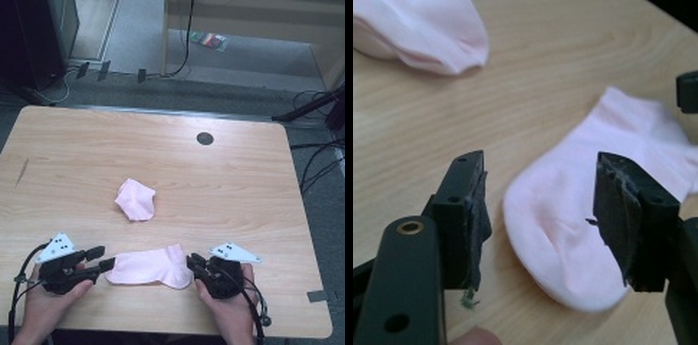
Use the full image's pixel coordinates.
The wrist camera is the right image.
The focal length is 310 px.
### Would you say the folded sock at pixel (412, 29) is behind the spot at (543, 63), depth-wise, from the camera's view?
No

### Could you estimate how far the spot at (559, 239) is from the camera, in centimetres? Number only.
13.9

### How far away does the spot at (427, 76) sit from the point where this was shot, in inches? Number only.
7.4

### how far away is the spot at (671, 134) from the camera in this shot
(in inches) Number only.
9.3

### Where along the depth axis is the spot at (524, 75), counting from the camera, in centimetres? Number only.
22.6

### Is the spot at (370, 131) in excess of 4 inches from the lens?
Yes

